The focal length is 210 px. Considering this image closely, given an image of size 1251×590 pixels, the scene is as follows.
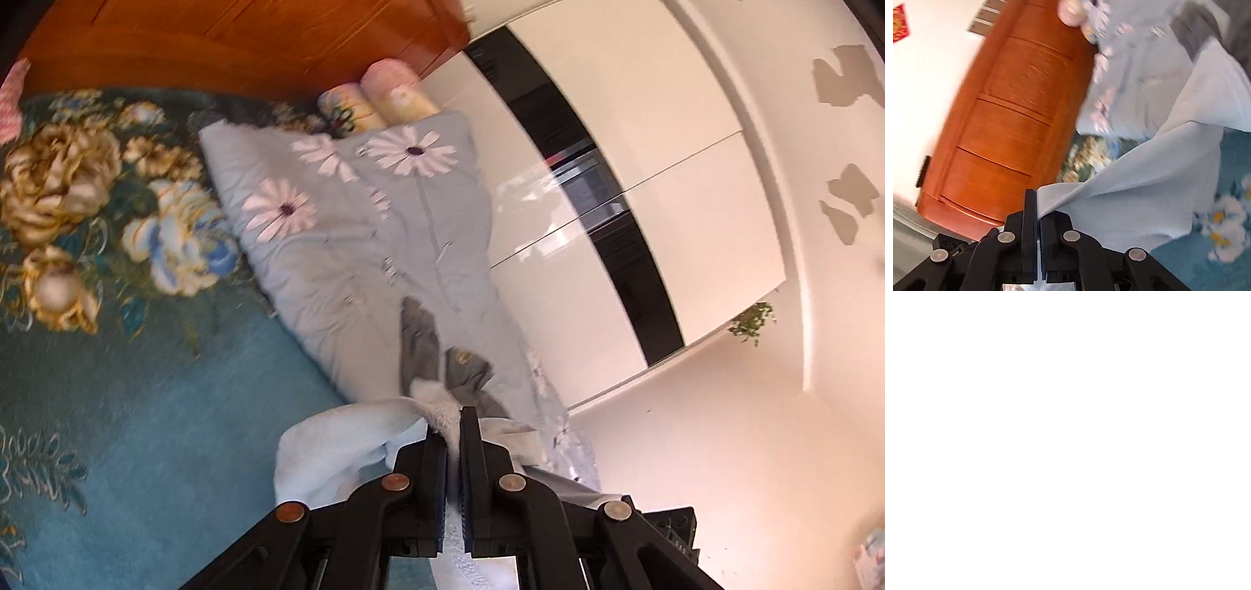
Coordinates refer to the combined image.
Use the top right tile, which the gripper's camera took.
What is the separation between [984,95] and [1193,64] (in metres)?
0.881

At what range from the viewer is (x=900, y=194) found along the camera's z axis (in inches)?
35.35

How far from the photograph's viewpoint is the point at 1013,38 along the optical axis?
3.225 feet

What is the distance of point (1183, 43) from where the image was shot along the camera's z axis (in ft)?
1.378

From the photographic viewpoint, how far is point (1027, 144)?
974 mm

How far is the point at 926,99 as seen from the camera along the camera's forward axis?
960 millimetres

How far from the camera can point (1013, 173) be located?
95.0 centimetres

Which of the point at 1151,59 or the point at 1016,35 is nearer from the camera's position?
the point at 1151,59

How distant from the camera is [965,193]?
0.888m

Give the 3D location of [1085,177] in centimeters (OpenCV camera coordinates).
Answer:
(4.9, 11.7, 77.3)

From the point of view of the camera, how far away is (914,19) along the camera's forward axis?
0.903 meters

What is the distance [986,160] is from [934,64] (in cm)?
66.6

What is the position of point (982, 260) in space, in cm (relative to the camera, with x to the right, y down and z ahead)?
(-3.0, 4.2, 6.4)

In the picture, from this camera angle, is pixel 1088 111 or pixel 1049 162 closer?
pixel 1088 111

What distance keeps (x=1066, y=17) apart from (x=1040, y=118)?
1.821 feet

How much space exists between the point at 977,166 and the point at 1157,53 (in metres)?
0.854

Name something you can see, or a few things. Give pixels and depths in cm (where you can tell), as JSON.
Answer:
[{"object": "wooden headboard", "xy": [1020, 109], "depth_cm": 96.9}, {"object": "bedspread", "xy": [1242, 248]}]

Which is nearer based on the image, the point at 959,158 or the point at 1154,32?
the point at 1154,32
